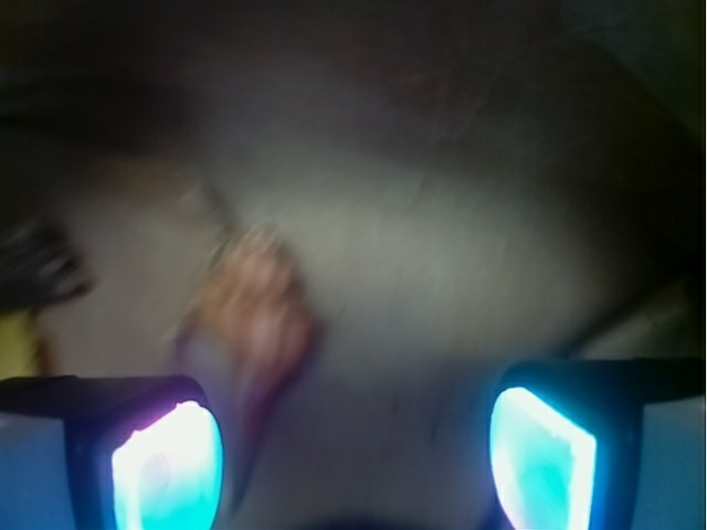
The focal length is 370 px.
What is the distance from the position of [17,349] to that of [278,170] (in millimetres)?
93

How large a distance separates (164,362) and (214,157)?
0.202 ft

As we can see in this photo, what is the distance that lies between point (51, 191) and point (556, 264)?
15.4 cm

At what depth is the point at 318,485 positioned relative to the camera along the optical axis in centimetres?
10.6

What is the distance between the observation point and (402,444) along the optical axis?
106mm

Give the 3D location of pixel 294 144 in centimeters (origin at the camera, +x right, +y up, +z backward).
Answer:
(-1.2, 3.6, -10.4)

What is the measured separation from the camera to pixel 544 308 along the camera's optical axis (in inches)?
4.23

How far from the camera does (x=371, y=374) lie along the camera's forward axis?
10.7cm

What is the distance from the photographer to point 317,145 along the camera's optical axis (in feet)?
0.342

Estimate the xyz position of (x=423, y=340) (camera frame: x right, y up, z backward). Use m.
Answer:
(0.026, -0.021, -0.107)

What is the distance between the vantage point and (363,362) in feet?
0.350

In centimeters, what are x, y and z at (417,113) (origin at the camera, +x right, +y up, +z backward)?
(2.2, 4.3, -9.9)

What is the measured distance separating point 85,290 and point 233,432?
0.060 metres

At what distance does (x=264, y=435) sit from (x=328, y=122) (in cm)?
9.3

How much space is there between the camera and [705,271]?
0.340 ft

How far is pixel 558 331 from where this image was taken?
0.108 m

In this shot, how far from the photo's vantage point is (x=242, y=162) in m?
0.105

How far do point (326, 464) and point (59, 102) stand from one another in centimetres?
13.4
